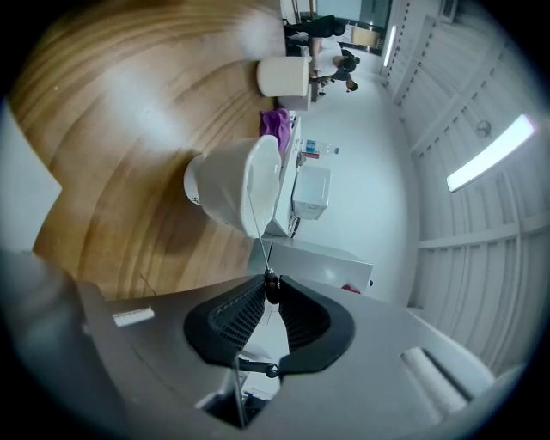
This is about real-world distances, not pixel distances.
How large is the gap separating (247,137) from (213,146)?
0.10 m

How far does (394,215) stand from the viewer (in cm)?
138.7

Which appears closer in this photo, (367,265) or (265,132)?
(265,132)

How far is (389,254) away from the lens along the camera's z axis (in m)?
1.30

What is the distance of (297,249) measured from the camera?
0.96m

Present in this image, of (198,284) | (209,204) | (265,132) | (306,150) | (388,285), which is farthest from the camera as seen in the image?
(388,285)

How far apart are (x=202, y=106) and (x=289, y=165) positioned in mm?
528

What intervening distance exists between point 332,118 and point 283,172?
224.9 centimetres

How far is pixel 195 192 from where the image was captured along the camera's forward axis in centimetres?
12.8

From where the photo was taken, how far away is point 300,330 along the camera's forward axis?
0.233ft

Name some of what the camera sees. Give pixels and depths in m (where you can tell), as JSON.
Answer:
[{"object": "spoon", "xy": [264, 251]}, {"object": "cup", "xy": [236, 189], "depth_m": 0.084}]

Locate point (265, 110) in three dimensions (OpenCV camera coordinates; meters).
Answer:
(-0.024, -0.256, 0.258)

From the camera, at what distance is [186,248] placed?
14.5cm

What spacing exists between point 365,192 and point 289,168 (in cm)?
144.8

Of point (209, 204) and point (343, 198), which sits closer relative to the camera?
point (209, 204)

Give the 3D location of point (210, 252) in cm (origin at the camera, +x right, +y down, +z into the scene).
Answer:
(-10.5, 5.7, 19.6)

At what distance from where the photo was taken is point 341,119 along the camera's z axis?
182.7 centimetres

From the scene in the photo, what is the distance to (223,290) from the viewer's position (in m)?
0.08
